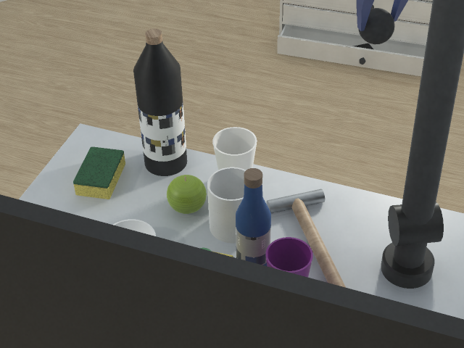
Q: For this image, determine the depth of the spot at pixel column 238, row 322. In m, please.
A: 0.72 m
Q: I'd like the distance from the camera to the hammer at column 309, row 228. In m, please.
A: 1.49 m
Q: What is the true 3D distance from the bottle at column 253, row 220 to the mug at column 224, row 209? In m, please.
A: 0.12 m
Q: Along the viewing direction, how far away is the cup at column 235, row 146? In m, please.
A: 1.61 m
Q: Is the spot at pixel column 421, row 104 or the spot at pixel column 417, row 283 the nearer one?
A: The spot at pixel column 421, row 104
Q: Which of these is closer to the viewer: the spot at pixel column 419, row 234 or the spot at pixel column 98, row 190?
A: The spot at pixel column 419, row 234
